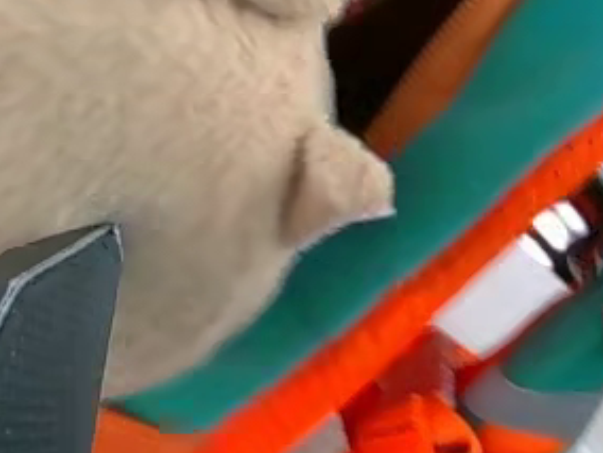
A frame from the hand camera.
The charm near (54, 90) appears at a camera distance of 10.5 cm.
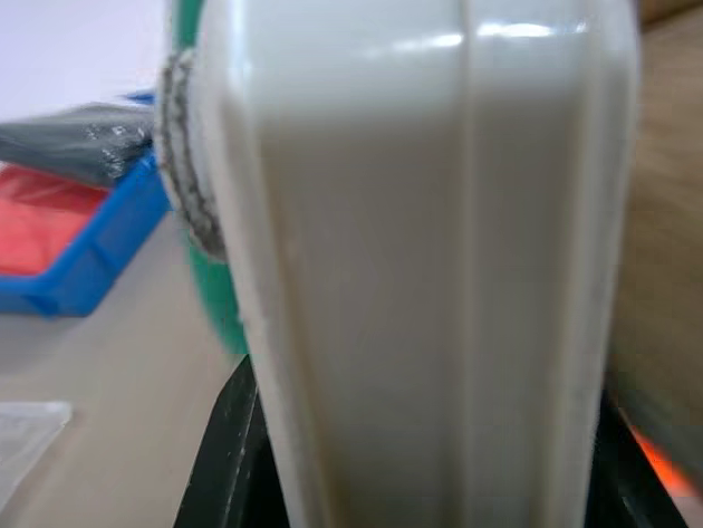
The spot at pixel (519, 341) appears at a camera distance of 6.5 cm.
